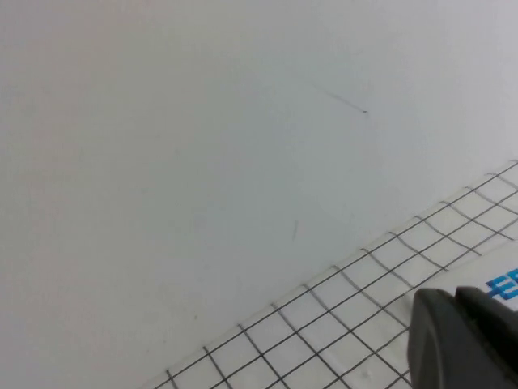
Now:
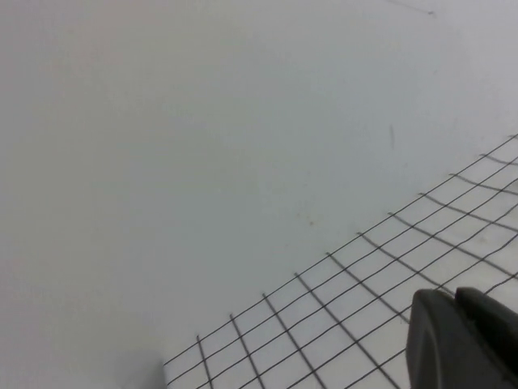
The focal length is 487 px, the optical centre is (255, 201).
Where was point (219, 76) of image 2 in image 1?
[130, 165]
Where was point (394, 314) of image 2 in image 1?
out of view
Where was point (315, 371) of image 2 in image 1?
out of view
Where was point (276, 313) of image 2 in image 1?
out of view
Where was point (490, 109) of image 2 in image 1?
[380, 207]
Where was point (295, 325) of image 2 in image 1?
out of view
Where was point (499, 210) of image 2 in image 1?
[380, 330]
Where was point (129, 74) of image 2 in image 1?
[13, 158]
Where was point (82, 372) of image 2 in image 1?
out of view
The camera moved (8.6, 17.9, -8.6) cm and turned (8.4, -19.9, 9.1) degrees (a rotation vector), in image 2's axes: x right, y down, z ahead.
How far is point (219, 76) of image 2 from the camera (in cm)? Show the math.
In image 1: (130, 165)
Lens distortion: small
With the camera's turn undone = (130, 165) rotated by (-8.4, 19.9, -9.1) degrees = (303, 243)
Disparity in y = 243 - 76 = 167 px
Pixels from centre = 243 - 201 = 42 px
Depth = (focal length * move down - pixels from centre * move ahead) / disparity = (487 * 17.9 - 42 * (-8.6)) / 167 = (8717.3 - (-361.2)) / 167 = 9078.5 / 167 = 54.4 cm
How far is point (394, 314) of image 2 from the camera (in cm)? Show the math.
In image 1: out of view, so can't triangulate
Depth by eye ~ 47.8 cm
